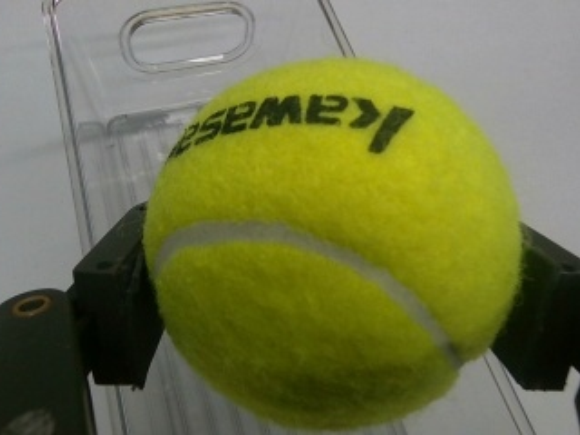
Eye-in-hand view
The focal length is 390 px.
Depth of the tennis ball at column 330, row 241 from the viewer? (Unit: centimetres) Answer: 5.2
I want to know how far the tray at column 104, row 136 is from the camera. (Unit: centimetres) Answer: 19.5
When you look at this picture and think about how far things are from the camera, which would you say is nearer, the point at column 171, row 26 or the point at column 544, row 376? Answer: point at column 544, row 376
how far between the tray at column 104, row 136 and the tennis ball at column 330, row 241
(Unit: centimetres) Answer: 18.0
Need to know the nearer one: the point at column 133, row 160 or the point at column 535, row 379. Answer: point at column 535, row 379
